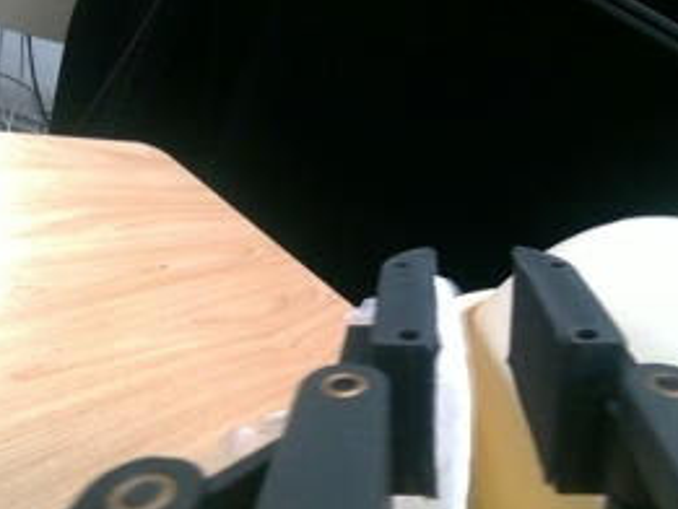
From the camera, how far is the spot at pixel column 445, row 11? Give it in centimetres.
107.7
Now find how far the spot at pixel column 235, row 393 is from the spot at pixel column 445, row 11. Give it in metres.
0.957
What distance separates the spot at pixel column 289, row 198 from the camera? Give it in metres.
1.346
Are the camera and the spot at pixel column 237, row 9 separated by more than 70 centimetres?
Yes
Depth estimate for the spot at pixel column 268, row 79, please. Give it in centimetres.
135.8
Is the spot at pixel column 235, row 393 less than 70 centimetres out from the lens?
Yes
